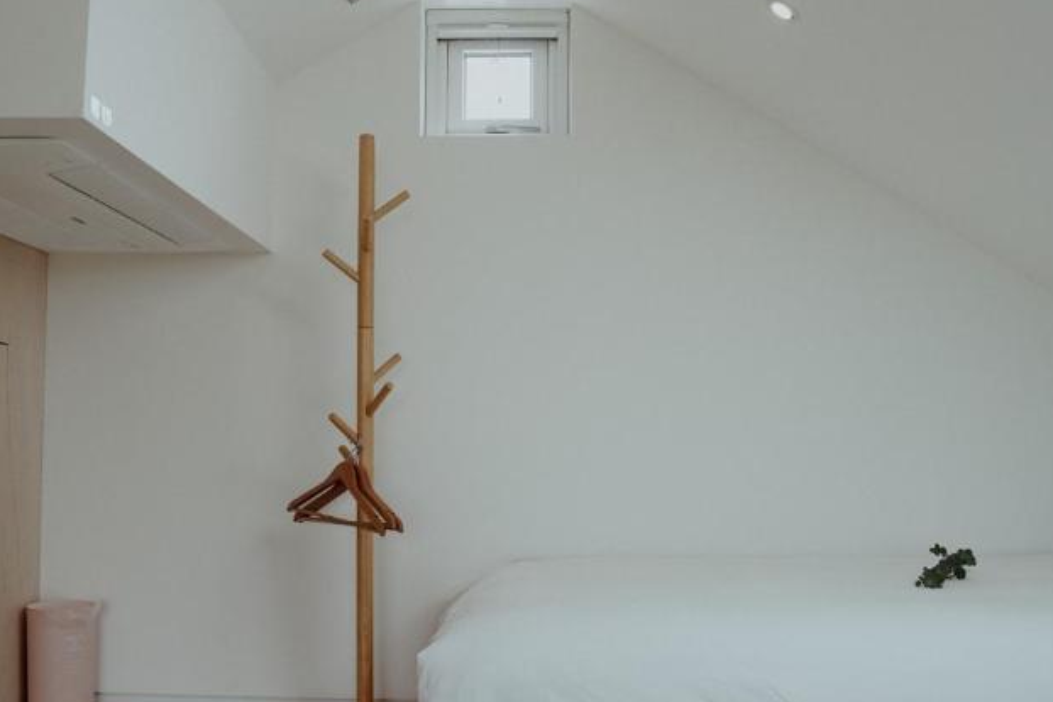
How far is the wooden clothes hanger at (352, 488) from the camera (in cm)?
357.4
